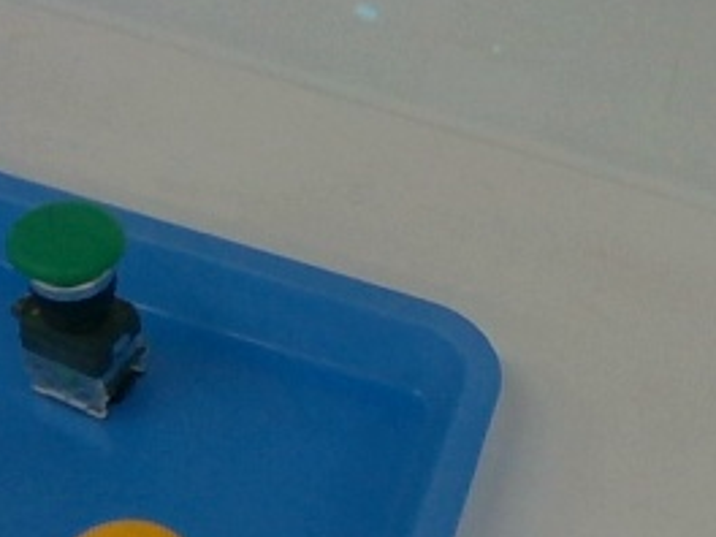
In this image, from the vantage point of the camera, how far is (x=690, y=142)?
54.5 centimetres

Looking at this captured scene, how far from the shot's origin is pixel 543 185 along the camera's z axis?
537 millimetres

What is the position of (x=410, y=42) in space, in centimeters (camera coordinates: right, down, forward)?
(2.8, -11.4, 56.9)

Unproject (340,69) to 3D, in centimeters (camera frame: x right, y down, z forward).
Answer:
(-0.8, -10.2, 58.3)

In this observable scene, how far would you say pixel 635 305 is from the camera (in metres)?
0.481

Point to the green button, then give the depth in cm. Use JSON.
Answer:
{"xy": [69, 248], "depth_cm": 36.4}

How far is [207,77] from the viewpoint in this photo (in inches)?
22.63

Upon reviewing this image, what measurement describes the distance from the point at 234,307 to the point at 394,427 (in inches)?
3.13

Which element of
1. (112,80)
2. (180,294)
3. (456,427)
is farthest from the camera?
(112,80)

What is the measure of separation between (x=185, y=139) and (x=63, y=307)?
183 mm

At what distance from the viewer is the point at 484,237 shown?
506 millimetres

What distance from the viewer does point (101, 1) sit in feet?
1.991

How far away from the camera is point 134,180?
0.511 metres

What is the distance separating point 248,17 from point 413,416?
263 mm

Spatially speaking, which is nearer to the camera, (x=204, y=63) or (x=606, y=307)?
(x=606, y=307)

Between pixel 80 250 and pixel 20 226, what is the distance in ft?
0.073

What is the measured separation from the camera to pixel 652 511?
1.314 ft

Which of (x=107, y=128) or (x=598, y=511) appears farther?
(x=107, y=128)
